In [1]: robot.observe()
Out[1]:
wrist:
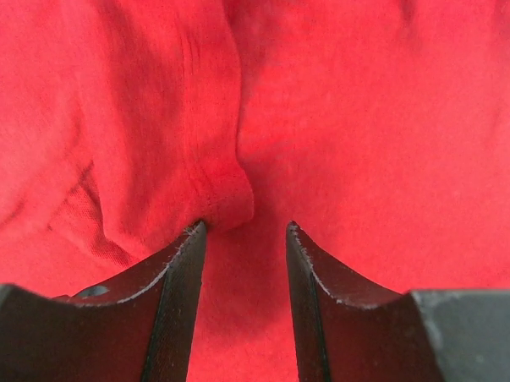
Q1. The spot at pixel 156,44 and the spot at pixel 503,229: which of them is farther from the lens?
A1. the spot at pixel 503,229

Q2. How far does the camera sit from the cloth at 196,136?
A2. 5.8 inches

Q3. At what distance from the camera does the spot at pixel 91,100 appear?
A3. 5.4 inches

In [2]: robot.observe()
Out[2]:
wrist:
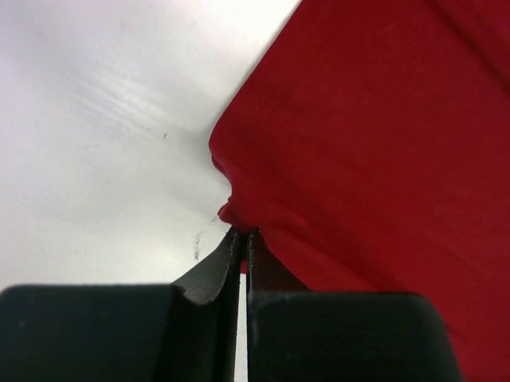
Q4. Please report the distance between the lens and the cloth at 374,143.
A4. 8.1 inches

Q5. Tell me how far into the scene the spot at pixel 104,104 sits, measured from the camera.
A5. 6.9 inches

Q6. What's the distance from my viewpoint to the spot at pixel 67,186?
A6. 7.6 inches

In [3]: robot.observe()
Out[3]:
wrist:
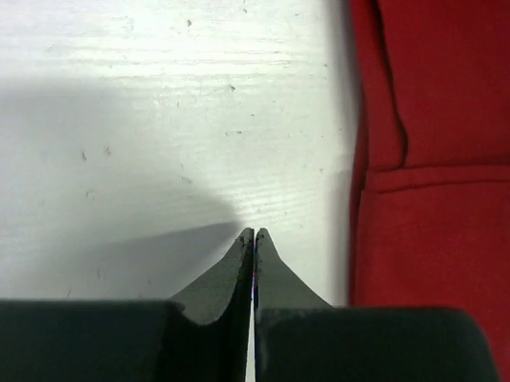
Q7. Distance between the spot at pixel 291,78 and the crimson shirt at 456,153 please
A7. 4.0 inches

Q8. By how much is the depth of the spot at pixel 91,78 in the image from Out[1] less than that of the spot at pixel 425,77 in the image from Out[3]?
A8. 1.5 inches

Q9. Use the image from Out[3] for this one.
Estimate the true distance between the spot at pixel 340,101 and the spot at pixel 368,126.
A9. 0.7 inches

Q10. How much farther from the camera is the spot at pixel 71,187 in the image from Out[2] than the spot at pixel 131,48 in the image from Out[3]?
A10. 2.6 inches

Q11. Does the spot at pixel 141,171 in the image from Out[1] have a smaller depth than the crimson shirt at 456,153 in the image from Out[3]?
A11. yes

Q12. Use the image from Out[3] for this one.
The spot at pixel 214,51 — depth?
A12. 5.5 inches

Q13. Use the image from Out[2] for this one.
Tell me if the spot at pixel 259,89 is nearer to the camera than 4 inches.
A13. no

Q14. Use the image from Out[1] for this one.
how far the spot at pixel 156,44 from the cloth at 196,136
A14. 1.6 inches

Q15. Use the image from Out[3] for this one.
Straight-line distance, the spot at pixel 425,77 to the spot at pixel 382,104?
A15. 1.1 inches

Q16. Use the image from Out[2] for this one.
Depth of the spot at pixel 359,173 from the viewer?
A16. 8.4 inches

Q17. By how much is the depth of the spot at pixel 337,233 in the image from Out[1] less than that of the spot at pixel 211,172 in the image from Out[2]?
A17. 1.3 inches

